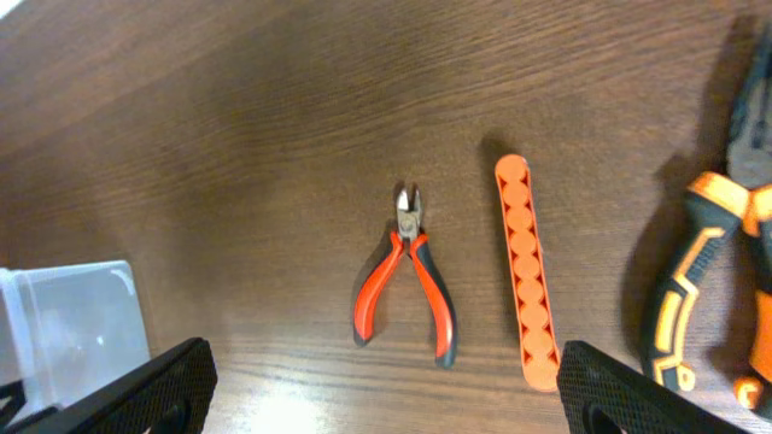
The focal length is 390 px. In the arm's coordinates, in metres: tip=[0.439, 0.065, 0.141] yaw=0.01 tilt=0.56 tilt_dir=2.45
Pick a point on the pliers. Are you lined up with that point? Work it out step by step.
Pliers: pixel (408, 234)
Spot straight below the gripper: (493, 257)
Offset right in the picture ≈ -0.050 m
Offset up in the picture ≈ 0.012 m
Picture right, in the arm's axes = (cos(yaw), sin(yaw)) = (cos(0.01), sin(0.01)) = (1.000, 0.010)
Picture up, in the arm's axes = (-sin(yaw), cos(yaw)) = (-0.010, 1.000)
Move = offset right × picture right + offset up × picture up = -0.050 × (1.000, 0.010) + 0.012 × (-0.010, 1.000) = (-0.050, 0.011) m
Target = tip + move = (0.439, 0.065) + (-0.050, 0.011) = (0.389, 0.076) m
Length of the move = √((-0.050)² + 0.011²) = 0.051 m
Lined up (within 0.02 m)? 0.051 ≥ 0.02, so no
